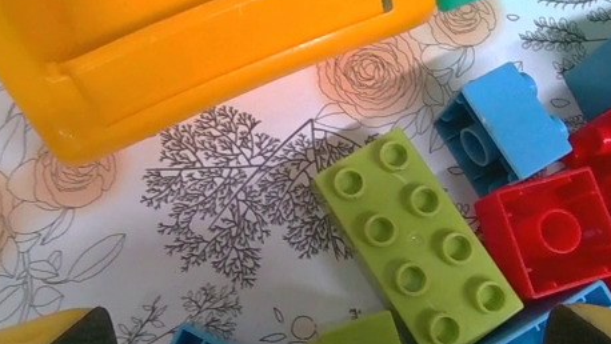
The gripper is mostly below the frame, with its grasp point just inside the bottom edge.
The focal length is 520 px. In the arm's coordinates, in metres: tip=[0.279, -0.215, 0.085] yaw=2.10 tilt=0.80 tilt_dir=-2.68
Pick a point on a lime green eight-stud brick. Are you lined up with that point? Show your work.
Lime green eight-stud brick: pixel (419, 247)
Where the gripper would land if lowered straight down: (316, 329)
Offset right in the picture ~ 0.030 m
Offset up in the picture ~ 0.022 m
Picture right, in the arm's axes = (cos(yaw), sin(yaw)) = (cos(2.10), sin(2.10)) = (-0.505, 0.863)
Picture up, in the arm's axes = (-sin(yaw), cos(yaw)) = (-0.863, -0.505)
Move = offset right * picture right + offset up * picture up = 0.030 * (-0.505, 0.863) + 0.022 * (-0.863, -0.505) = (-0.034, 0.015) m
New position = tip + move = (0.279, -0.215) + (-0.034, 0.015) = (0.245, -0.200) m
Length of the move = sqrt((-0.034)**2 + 0.015**2) = 0.037 m
Lined up (within 0.02 m)? 0.037 >= 0.02, so no
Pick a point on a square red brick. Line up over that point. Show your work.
Square red brick: pixel (551, 231)
Where the gripper would land if lowered straight down: (316, 329)
Offset right in the picture ~ 0.070 m
Offset up in the picture ~ 0.026 m
Picture right, in the arm's axes = (cos(yaw), sin(yaw)) = (cos(2.10), sin(2.10)) = (-0.505, 0.863)
Picture up, in the arm's axes = (-sin(yaw), cos(yaw)) = (-0.863, -0.505)
Move = offset right * picture right + offset up * picture up = 0.070 * (-0.505, 0.863) + 0.026 * (-0.863, -0.505) = (-0.058, 0.047) m
New position = tip + move = (0.279, -0.215) + (-0.058, 0.047) = (0.221, -0.168) m
Length of the move = sqrt((-0.058)**2 + 0.047**2) = 0.075 m
Lined up before the move (within 0.02 m)? 0.075 >= 0.02, so no
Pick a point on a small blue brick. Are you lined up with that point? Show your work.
Small blue brick: pixel (502, 123)
Where the gripper would land if lowered straight down: (316, 329)
Offset right in the picture ~ 0.053 m
Offset up in the picture ~ 0.056 m
Picture right, in the arm's axes = (cos(yaw), sin(yaw)) = (cos(2.10), sin(2.10)) = (-0.505, 0.863)
Picture up, in the arm's axes = (-sin(yaw), cos(yaw)) = (-0.863, -0.505)
Move = offset right * picture right + offset up * picture up = 0.053 * (-0.505, 0.863) + 0.056 * (-0.863, -0.505) = (-0.075, 0.017) m
New position = tip + move = (0.279, -0.215) + (-0.075, 0.017) = (0.204, -0.198) m
Length of the move = sqrt((-0.075)**2 + 0.017**2) = 0.077 m
Lined up (within 0.02 m)? 0.077 >= 0.02, so no
